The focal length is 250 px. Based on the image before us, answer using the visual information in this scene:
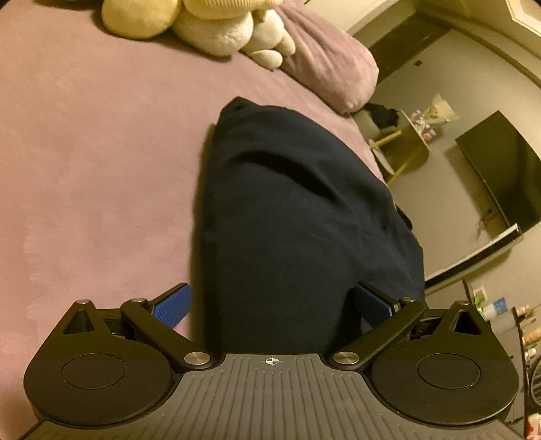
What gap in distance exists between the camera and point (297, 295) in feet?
0.439

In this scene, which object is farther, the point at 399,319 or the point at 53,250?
the point at 53,250

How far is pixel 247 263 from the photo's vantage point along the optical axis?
14.4 centimetres

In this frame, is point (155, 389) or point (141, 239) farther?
point (141, 239)

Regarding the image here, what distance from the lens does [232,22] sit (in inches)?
13.29

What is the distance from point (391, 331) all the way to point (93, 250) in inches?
6.66

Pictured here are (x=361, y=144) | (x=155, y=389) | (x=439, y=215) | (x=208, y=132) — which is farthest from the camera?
(x=439, y=215)

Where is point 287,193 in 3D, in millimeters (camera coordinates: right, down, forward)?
(11, -22, 173)

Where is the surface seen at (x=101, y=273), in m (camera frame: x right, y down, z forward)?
(-0.108, 0.030, 0.133)

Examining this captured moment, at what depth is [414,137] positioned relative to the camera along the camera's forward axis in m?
1.915

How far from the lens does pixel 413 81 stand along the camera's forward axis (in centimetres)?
219.5

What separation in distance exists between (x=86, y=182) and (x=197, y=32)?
351mm

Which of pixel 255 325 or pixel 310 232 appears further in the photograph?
pixel 310 232

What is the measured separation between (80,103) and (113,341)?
9.36 inches

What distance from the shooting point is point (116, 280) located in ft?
0.453

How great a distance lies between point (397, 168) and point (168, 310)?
2.356m

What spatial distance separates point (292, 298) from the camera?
5.23 inches

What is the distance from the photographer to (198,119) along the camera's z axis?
0.908 ft

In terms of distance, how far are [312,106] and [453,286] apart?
50.04 inches

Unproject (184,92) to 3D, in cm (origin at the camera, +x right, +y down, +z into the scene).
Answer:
(-11.4, -17.6, 28.7)

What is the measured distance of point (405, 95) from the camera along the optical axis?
2.246 m

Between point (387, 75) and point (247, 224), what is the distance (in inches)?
132.46

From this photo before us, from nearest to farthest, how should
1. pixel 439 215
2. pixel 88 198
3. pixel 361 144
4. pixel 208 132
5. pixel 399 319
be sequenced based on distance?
1. pixel 399 319
2. pixel 88 198
3. pixel 208 132
4. pixel 361 144
5. pixel 439 215
